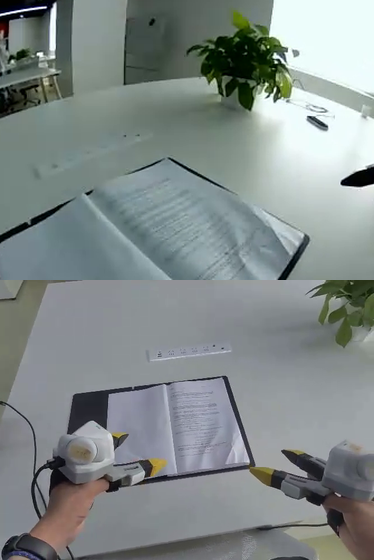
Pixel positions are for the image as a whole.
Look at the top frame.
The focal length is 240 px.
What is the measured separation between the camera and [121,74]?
302.1 cm

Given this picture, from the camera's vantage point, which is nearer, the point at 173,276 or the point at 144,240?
the point at 173,276

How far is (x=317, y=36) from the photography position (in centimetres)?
197.4

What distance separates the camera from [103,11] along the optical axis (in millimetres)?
2426

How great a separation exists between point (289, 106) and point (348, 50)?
149.4cm

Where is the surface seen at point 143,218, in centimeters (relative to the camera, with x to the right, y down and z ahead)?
(-6.2, 10.8, 31.3)

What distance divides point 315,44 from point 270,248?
2.41m

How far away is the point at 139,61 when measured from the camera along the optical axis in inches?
137.72

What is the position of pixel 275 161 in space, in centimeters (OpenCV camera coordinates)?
(20.7, 4.5, 52.7)

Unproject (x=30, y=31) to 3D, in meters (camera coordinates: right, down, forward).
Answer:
(-4.241, -3.264, 4.995)

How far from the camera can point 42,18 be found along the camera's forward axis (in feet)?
16.64

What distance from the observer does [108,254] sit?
25.1cm

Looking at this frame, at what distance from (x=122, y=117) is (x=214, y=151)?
336 mm

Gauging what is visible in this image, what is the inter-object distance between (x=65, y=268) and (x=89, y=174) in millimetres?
216

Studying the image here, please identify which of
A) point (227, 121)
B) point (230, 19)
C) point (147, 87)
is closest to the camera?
point (227, 121)

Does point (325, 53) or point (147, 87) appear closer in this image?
point (147, 87)

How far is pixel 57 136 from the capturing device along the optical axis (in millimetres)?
579

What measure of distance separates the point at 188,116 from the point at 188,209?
1.516 ft

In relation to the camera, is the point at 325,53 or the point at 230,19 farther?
the point at 230,19

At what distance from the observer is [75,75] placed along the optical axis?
251.2 cm

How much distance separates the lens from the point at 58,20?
2393 mm

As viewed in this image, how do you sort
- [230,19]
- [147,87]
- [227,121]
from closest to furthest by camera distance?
[227,121]
[147,87]
[230,19]

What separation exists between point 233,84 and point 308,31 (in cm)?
188.5
